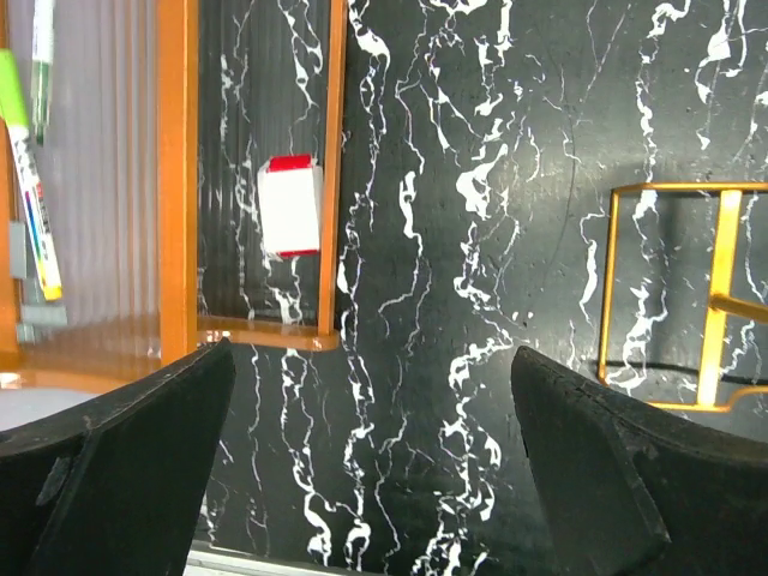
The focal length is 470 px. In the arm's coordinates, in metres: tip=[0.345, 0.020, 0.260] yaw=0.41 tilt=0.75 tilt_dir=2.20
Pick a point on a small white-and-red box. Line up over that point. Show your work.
Small white-and-red box: pixel (289, 183)
Going straight down, the gripper lands at: (432, 272)
Error right in the picture ≈ -0.113 m
Error up in the picture ≈ 0.071 m
Picture right, in the arm's axes = (cos(yaw), sin(yaw)) = (cos(0.41), sin(0.41)) = (0.917, 0.399)
Picture up, in the arm's axes = (-sin(yaw), cos(yaw)) = (-0.399, 0.917)
Move = error right * picture right + error up * picture up = -0.113 * (0.917, 0.399) + 0.071 * (-0.399, 0.917) = (-0.132, 0.020) m
New position = tip + move = (0.345, 0.020) + (-0.132, 0.020) = (0.213, 0.040) m
Length of the move = sqrt((-0.132)^2 + 0.020^2) = 0.134 m
Lined up to begin with (within 0.02 m)? 0.134 >= 0.02, so no
